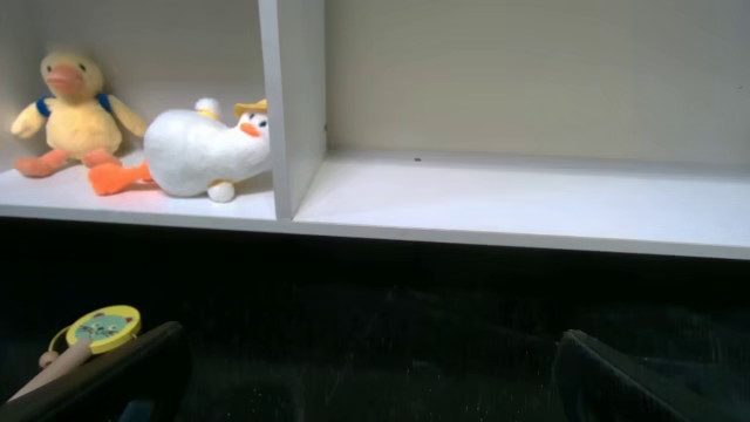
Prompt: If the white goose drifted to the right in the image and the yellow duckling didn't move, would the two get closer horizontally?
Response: no

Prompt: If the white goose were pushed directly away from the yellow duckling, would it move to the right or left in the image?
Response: right

